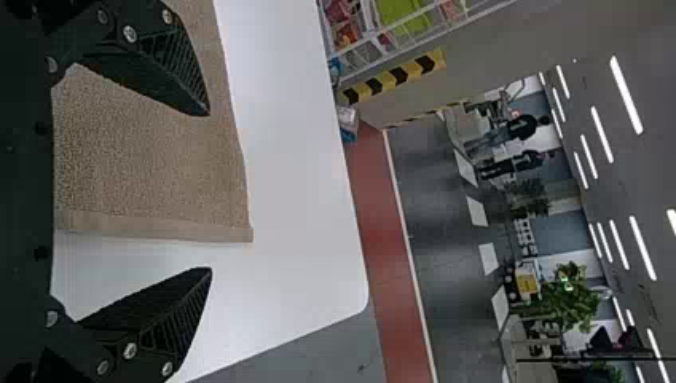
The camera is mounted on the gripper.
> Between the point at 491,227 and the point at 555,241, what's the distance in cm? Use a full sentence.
In the real scene, the point at 491,227 and the point at 555,241 are separated by 545.4 centimetres, point to point.
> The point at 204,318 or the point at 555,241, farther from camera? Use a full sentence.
Out of the point at 204,318 and the point at 555,241, the one further from the camera is the point at 555,241.
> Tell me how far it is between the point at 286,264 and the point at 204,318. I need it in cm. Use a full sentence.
distance from the point at 286,264 to the point at 204,318 is roughly 12.1 centimetres
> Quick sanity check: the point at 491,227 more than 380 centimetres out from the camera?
yes
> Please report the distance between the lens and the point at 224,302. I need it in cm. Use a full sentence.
Measured from the camera, the point at 224,302 is 31.4 centimetres away.
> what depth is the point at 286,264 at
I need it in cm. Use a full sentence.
The camera sees the point at 286,264 at a depth of 39.9 centimetres.
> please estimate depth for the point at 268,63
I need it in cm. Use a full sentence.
From the lens, the point at 268,63 is about 48.2 centimetres away.
